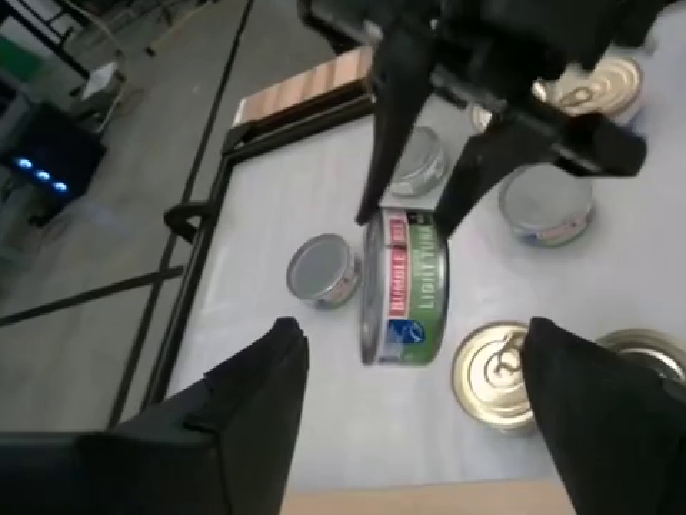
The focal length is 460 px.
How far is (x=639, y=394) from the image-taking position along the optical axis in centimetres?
6.5

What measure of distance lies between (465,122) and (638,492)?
58.1cm

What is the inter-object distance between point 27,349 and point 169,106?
6.316 feet

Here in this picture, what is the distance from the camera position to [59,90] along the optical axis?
4.638m

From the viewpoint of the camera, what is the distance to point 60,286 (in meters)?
2.938

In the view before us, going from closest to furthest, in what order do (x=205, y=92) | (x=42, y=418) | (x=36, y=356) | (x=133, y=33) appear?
(x=42, y=418) < (x=36, y=356) < (x=205, y=92) < (x=133, y=33)

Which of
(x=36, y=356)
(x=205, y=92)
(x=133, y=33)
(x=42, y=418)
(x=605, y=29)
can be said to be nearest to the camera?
(x=605, y=29)

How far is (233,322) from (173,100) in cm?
341.1

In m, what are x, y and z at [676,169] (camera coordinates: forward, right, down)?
(0.415, 0.315, -0.083)

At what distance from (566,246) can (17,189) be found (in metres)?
4.201

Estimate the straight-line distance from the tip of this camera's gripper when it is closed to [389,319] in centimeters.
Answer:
11.4

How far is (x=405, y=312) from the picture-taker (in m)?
0.221

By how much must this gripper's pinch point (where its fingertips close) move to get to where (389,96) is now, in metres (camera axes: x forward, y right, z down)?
(0.111, 0.006, -0.097)

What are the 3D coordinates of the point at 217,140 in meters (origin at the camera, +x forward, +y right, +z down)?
(2.891, -0.762, -0.714)

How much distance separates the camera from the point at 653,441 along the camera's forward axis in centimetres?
5.9

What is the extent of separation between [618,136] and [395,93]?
0.369 ft

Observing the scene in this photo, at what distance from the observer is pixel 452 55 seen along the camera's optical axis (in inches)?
8.52

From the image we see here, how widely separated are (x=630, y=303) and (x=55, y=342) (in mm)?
2923

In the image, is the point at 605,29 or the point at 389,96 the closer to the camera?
the point at 605,29

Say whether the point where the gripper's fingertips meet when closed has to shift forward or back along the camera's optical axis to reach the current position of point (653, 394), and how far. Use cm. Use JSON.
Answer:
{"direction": "back", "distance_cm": 4.4}

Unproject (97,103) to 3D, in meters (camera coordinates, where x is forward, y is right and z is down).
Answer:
(4.077, -2.092, -1.316)

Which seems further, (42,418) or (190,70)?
(190,70)

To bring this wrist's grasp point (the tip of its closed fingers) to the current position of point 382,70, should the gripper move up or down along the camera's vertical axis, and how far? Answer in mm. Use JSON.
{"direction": "up", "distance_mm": 108}

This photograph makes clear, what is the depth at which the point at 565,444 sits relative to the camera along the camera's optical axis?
83 millimetres

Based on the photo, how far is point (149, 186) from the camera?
3.036m

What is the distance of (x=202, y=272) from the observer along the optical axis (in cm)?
71.6

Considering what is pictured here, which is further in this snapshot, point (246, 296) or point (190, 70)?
point (190, 70)
